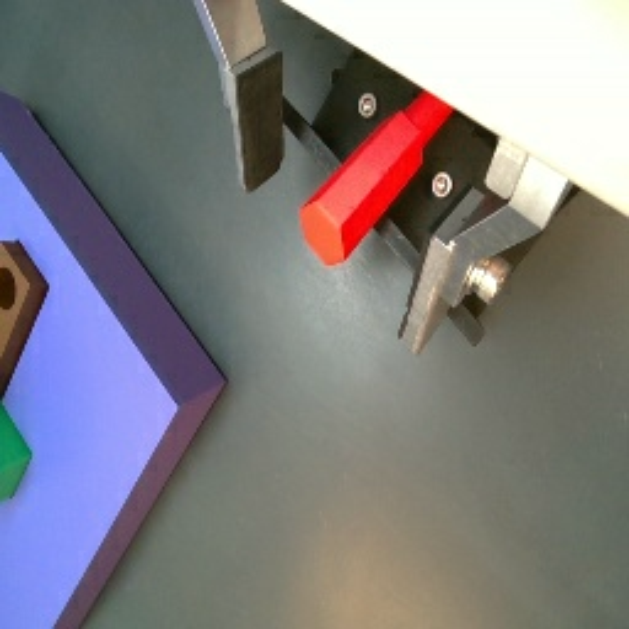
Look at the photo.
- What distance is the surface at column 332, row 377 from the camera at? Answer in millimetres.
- 230 mm
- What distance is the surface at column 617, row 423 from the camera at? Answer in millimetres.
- 186 mm
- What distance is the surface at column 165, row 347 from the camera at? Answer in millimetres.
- 227 mm
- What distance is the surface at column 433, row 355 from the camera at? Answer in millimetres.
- 211 mm
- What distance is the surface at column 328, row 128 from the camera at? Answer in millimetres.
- 214 mm
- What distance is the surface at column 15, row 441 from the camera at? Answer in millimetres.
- 239 mm
